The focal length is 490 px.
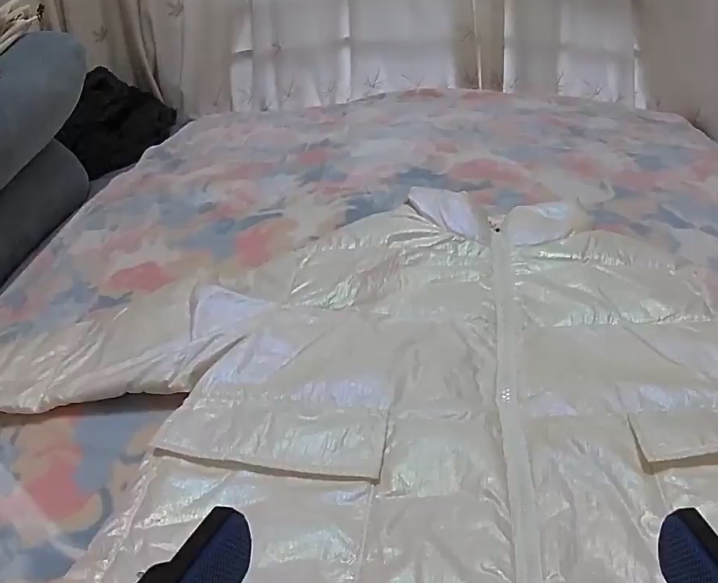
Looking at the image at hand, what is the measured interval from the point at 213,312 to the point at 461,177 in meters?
0.477

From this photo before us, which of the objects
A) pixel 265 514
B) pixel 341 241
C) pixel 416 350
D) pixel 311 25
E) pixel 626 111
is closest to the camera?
pixel 265 514

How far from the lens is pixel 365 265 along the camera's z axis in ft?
1.613

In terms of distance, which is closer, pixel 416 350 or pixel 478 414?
pixel 478 414

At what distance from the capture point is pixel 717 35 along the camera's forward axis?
89.8 centimetres

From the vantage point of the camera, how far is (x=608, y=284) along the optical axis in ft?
1.473

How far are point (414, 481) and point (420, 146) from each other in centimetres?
72.8

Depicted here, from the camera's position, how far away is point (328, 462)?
0.998 ft

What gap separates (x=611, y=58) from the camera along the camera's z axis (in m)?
1.203

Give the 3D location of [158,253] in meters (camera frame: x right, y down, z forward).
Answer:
(-0.305, -0.066, 0.695)

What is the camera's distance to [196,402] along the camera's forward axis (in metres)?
0.362

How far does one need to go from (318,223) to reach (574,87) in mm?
1066

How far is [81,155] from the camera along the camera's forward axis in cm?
112.1

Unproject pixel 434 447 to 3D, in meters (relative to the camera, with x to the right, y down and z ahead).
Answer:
(0.049, 0.102, 0.307)

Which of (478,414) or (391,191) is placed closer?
(478,414)

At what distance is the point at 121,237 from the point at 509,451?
712 mm

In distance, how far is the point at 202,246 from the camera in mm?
690

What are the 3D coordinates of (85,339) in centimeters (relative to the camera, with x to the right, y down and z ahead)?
(-32.3, 4.1, 50.7)

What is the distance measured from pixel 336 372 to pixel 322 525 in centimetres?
13.3

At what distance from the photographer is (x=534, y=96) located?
3.990 ft

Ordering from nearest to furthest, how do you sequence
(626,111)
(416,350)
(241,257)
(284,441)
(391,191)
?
(284,441), (416,350), (241,257), (391,191), (626,111)

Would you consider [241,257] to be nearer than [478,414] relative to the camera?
No

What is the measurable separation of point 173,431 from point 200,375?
69 millimetres
